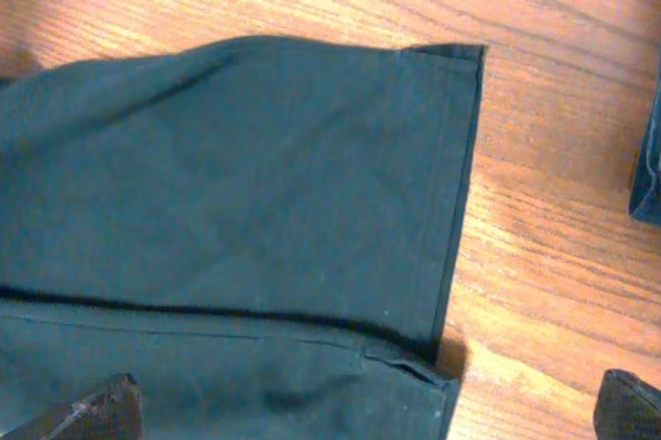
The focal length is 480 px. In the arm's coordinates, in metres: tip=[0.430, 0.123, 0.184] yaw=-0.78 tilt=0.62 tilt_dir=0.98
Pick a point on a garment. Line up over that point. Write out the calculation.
Garment: at (178, 214)
Going straight down, the gripper lands at: (409, 352)
Gap right in the picture ≈ -0.148 m
Gap up in the picture ≈ 0.086 m
Picture right, in the arm's axes = (cos(yaw), sin(yaw)) = (cos(-0.78), sin(-0.78)) = (0.711, -0.703)
Picture up, in the arm's axes = (-sin(yaw), cos(yaw)) = (0.703, 0.711)
Move = gap right · picture right + gap up · picture up = -0.148 · (0.711, -0.703) + 0.086 · (0.703, 0.711) = (-0.045, 0.165) m
New position = tip + move = (0.430, 0.123) + (-0.045, 0.165) = (0.385, 0.288) m
Length of the move = √((-0.045)² + 0.165²) = 0.171 m
Lined up to begin with (within 0.02 m)? 0.171 ≥ 0.02, so no
